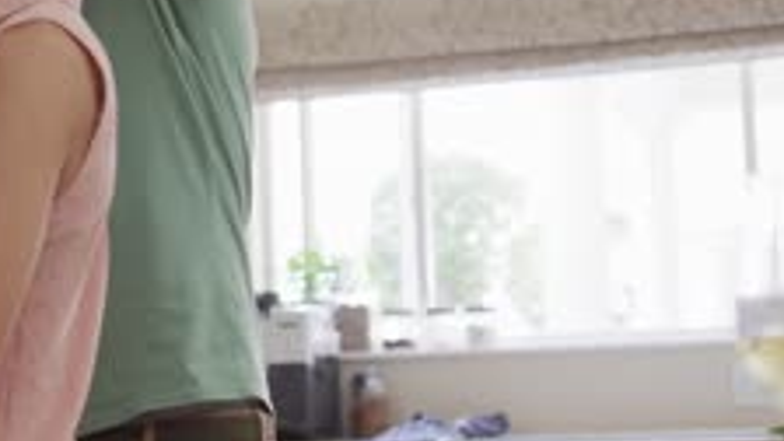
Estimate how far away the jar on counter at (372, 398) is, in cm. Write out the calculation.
Edges: (368, 367), (368, 437)
True size ≈ 19.7 cm
Size in pixels = 437 - 367 = 70 px
Focal length ≈ 1960 px
Depth = focal length · true size / size in pixels = 1960 · 19.7 / 70 = 551.6 cm
